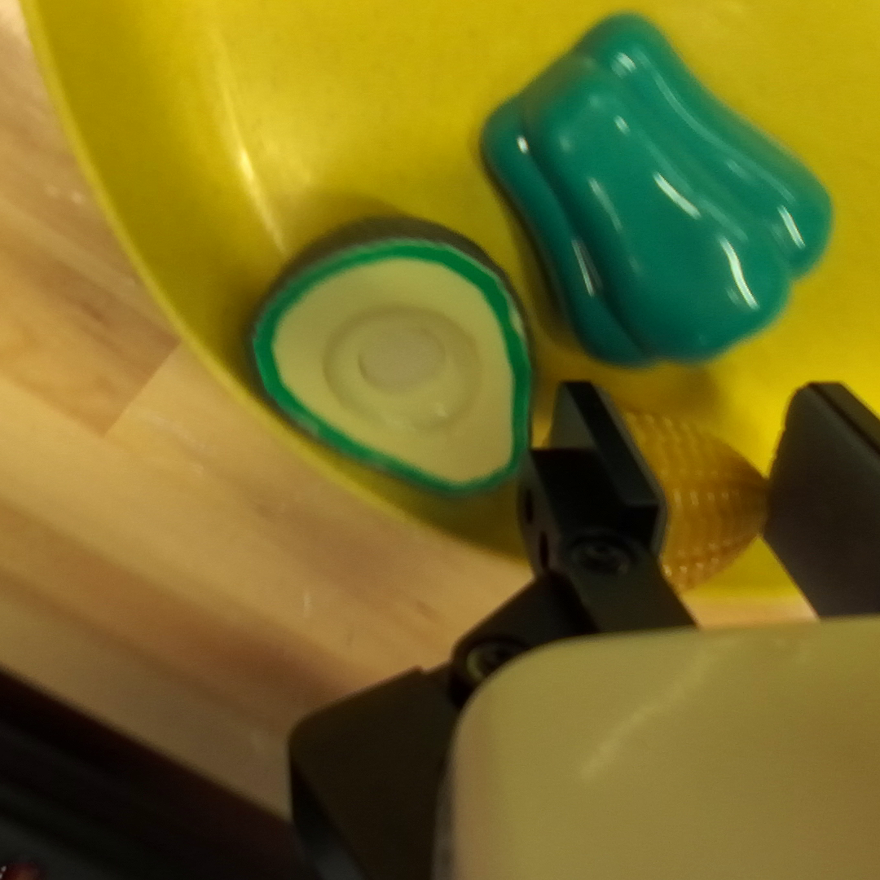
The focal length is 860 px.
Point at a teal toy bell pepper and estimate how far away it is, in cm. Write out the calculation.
Pixel: (673, 209)
Edge pixels: (541, 75), (758, 331)
Span in pixels = √((758 - 541)² + (331 - 75)²) = 336 px
Real span ≈ 5.6 cm
Distance = focal length · real span / span in pixels = 860 · 5.6 / 336 = 14.3 cm
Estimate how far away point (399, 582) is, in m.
0.23
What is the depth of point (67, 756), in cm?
24.0
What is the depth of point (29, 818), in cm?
21.9
